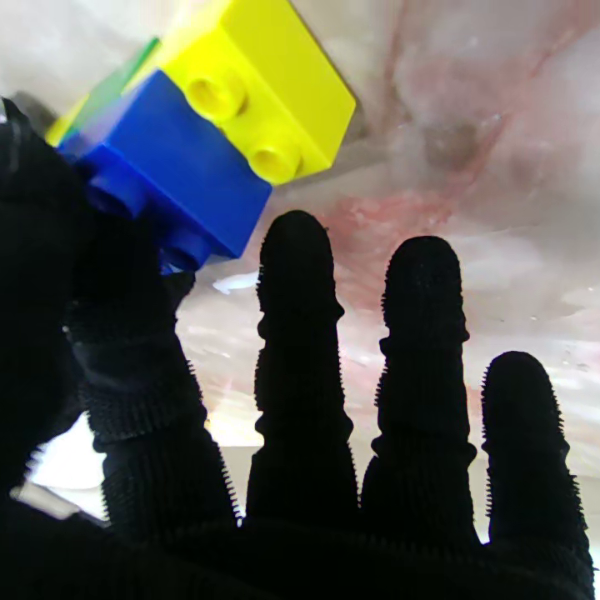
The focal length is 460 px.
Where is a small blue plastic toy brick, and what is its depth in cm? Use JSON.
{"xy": [163, 167], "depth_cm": 8.7}
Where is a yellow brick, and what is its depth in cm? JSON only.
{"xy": [245, 61], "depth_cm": 7.7}
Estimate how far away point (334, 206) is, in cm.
13.5
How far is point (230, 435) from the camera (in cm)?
60.9
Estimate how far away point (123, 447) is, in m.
0.098
